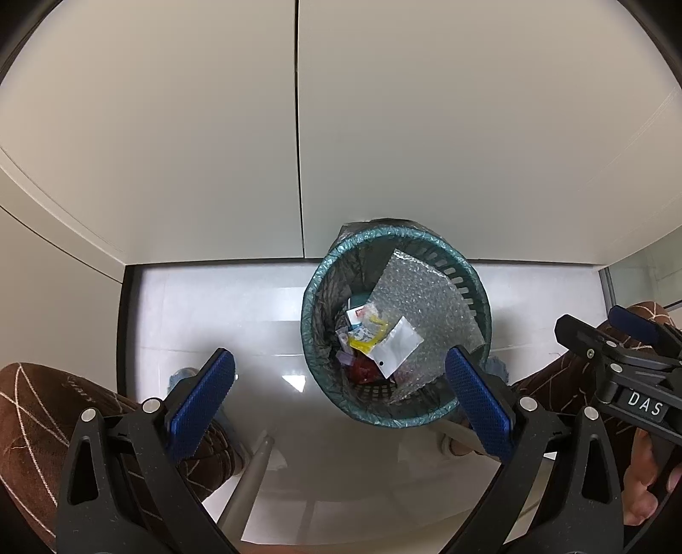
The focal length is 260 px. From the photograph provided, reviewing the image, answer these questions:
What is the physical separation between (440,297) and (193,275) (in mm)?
549

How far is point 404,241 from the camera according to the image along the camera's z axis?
0.38 m

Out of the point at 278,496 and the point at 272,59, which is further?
the point at 278,496

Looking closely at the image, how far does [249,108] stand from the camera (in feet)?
0.56

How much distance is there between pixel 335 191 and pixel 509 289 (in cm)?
61.8

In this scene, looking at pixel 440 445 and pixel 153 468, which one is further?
pixel 440 445

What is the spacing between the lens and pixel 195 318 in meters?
0.55

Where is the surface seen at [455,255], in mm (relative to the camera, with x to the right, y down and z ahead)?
(176, -37, 367)

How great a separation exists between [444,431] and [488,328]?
27.8cm

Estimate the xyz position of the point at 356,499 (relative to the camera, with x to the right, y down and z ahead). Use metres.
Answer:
(0.043, 0.531, 0.468)

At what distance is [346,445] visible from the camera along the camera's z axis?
0.51 m

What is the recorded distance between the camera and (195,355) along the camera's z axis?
0.53m

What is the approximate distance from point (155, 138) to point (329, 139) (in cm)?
17.0

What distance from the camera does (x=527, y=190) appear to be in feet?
0.91

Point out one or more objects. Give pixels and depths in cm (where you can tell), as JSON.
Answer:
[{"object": "teal mesh trash basket", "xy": [466, 281]}, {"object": "yellow wrapper", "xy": [362, 339], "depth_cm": 49.3}, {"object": "white pouch", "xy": [395, 345], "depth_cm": 43.3}]

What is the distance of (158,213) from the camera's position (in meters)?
0.30

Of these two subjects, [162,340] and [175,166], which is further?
[162,340]

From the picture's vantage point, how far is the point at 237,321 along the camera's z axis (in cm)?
55.9
